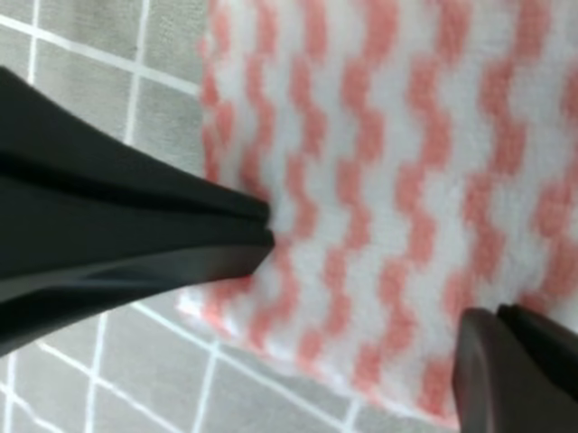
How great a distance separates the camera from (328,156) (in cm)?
15.0

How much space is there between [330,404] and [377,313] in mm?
33

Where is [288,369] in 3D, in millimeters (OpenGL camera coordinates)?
(3, -41, -163)

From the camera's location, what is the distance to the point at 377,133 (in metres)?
0.142

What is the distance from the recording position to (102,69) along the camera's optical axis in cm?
17.7

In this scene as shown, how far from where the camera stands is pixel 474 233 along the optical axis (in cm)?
13.3

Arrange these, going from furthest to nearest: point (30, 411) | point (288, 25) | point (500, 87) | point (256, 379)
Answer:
point (30, 411) → point (256, 379) → point (288, 25) → point (500, 87)

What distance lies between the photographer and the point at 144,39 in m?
0.166

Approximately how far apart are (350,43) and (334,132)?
0.074 feet

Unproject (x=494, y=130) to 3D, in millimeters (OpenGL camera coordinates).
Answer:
(50, 24, -129)

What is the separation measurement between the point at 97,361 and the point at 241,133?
10.8cm

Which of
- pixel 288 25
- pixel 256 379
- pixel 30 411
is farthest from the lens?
pixel 30 411

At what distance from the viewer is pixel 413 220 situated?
5.52 inches

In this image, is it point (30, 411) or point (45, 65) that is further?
point (30, 411)

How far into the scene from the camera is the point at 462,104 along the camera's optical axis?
13.1 centimetres

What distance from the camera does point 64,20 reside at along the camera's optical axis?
0.592 ft

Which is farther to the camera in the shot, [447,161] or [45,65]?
[45,65]

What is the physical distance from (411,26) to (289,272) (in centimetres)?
7.3

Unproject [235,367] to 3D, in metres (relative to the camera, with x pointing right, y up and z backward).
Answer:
(-0.014, -0.043, -0.176)

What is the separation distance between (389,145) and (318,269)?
1.55 inches

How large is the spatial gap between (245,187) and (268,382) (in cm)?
6.1

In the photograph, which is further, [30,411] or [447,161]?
[30,411]

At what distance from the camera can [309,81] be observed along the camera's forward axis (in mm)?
150
